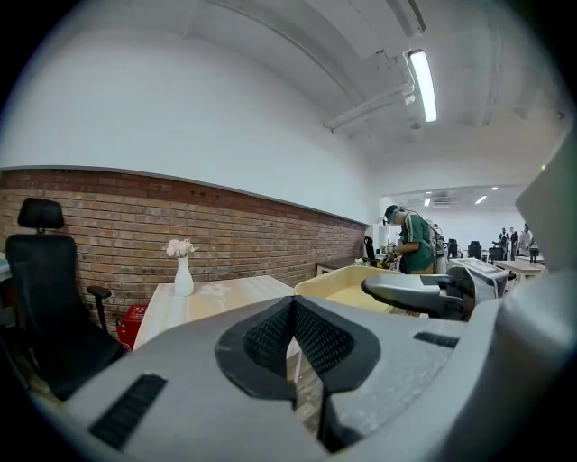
### Is the distance from the camera to the point at [220, 254] greater than the distance to the point at [288, 282]?
1: No
2: Yes
1

### Which is closer to where the photo was taken from, the point at [324, 255] or the point at [383, 194]?
1: the point at [324, 255]
2: the point at [383, 194]
1

### Camera distance of the point at [308, 255]?
1: 2.67 meters
2: 4.16 meters
3: 1.71 meters
3

### Let me know the depth of the point at [214, 269].
1: 0.47 meters
2: 1.00 meters
2

### Could you estimate how far the point at [187, 261] is from the camera?
1: 0.34 meters
2: 0.19 meters
3: 0.11 meters
4: 0.61 meters
4

### Report the point-to-point distance between the point at [308, 255] and the point at [324, 255].
1: 0.33 meters
2: 0.67 meters
3: 1.37 meters
4: 0.16 meters
1

### need distance the point at [288, 282] to the point at [214, 269]
1: 1.16 meters
2: 0.41 meters
3: 0.58 meters
4: 0.82 meters
4

### What is the true 3D distance from the point at [383, 194] to the point at [220, 254]?
1: 2.37 meters
2: 7.33 meters
3: 5.03 meters
4: 3.46 meters
4

